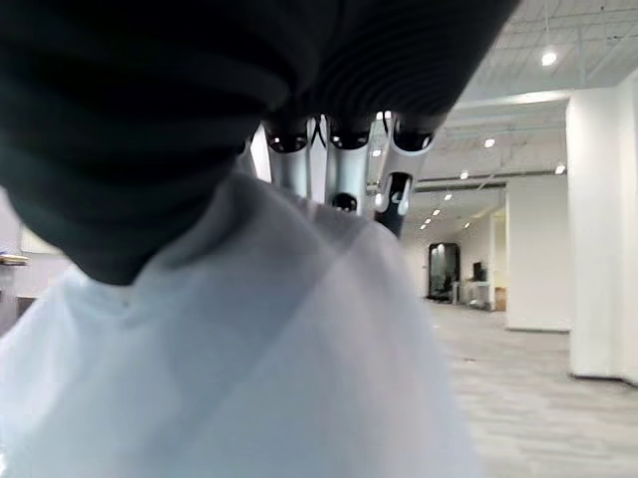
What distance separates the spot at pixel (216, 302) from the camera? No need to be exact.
Roughly 3 in.

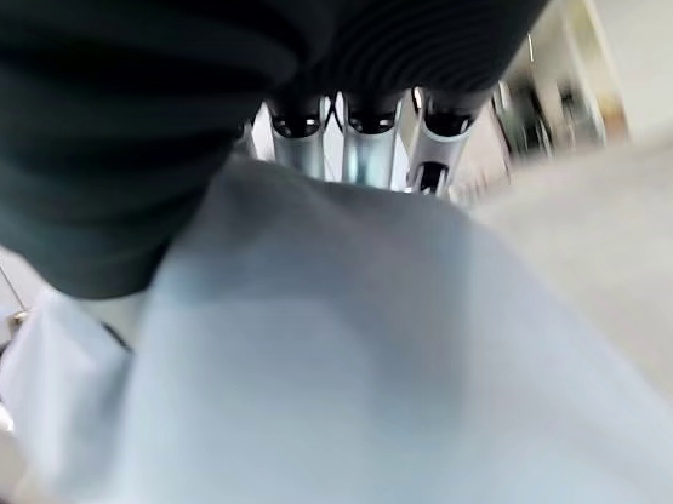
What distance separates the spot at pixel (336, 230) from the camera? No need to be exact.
Roughly 3 in.

